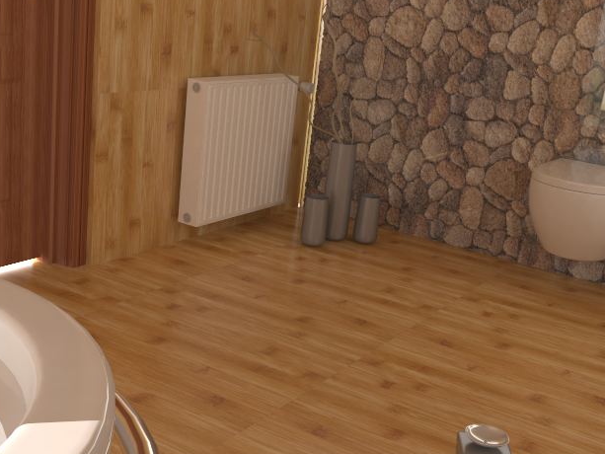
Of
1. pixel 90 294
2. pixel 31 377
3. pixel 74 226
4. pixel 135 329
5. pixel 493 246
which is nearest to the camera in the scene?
pixel 31 377

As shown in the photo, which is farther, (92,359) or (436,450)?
(436,450)

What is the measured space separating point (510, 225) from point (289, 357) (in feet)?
5.39

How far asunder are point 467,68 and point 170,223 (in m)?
1.49

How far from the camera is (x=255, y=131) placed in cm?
384

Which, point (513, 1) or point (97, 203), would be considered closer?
point (97, 203)

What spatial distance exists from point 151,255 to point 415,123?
4.66 ft

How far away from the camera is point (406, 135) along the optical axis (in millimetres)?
4165

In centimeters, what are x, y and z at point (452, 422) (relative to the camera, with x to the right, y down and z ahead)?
(41, 54, 242)

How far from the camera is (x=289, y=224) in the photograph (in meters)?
4.21

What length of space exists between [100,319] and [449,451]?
48.2 inches

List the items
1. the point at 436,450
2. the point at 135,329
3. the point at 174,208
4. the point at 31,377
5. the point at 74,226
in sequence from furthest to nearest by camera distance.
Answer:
1. the point at 174,208
2. the point at 74,226
3. the point at 135,329
4. the point at 436,450
5. the point at 31,377

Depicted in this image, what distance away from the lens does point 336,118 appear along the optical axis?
4.35 m

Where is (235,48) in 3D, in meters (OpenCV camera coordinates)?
(-0.29, -0.77, 3.78)

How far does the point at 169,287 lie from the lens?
3.19m

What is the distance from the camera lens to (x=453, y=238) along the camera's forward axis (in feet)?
13.5

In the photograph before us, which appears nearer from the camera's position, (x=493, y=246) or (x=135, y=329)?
(x=135, y=329)

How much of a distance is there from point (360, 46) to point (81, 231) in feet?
5.56

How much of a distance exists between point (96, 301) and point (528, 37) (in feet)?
7.01

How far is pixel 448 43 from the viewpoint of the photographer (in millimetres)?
3977

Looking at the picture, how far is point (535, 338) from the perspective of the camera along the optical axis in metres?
3.12

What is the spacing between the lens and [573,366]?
9.53 ft

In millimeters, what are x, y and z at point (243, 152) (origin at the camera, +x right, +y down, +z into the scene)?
(-257, -321, 3790)
